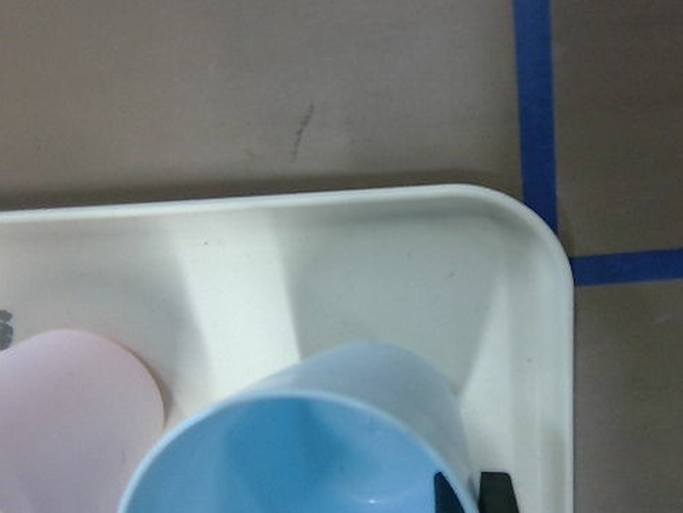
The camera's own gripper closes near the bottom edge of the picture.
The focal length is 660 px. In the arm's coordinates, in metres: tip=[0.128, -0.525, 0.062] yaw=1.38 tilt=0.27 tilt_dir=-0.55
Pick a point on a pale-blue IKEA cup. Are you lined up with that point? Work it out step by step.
Pale-blue IKEA cup: at (303, 473)
Spot straight below the gripper: (483, 377)
Offset right in the image ≈ -0.053 m
Offset up in the image ≈ -0.015 m
Image right, in the arm's axes = (cos(yaw), sin(yaw)) = (cos(1.38), sin(1.38)) = (0.190, 0.982)
Image up, in the arm's axes = (-sin(yaw), cos(yaw)) = (-0.982, 0.190)
Move = offset right * image right + offset up * image up = -0.053 * (0.190, 0.982) + (-0.015) * (-0.982, 0.190) = (0.005, -0.055) m
Goal = tip + move = (0.128, -0.525) + (0.005, -0.055) = (0.133, -0.580) m
Distance to move = sqrt(0.005^2 + (-0.055)^2) = 0.055 m
Lined up (within 0.02 m)? 0.055 >= 0.02, so no
